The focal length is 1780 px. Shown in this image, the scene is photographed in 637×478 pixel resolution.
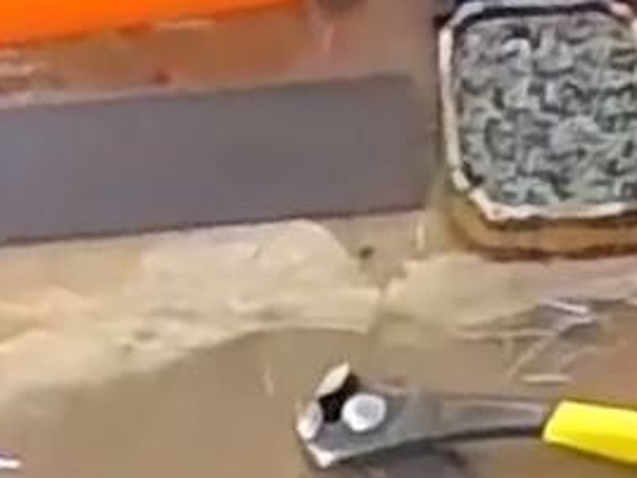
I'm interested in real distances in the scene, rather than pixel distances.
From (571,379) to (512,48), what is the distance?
0.361 feet

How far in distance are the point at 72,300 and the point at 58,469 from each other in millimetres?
54

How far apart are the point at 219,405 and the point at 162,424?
1.5cm

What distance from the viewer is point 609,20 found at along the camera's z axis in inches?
20.43

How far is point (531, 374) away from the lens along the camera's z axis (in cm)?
45.9

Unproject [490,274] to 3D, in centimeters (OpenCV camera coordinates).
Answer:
(4.7, 1.0, 48.3)

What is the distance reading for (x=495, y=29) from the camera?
1.710ft

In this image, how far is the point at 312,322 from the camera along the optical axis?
0.475m

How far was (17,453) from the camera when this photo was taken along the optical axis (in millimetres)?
452

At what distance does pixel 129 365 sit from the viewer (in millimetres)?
469

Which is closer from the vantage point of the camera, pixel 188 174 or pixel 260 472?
pixel 260 472

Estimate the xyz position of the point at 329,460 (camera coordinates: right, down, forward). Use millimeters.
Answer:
(3, 54, 437)

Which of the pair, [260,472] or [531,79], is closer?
[260,472]

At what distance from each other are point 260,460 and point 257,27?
0.160 m

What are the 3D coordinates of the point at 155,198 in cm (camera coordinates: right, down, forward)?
(-4.6, -1.1, 50.7)

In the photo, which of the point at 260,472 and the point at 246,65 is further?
the point at 246,65

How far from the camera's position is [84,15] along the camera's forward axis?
554 millimetres

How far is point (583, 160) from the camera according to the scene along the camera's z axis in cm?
49.2

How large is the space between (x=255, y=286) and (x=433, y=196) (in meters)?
0.057

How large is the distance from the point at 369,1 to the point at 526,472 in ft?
0.597

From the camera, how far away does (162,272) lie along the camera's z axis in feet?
1.610
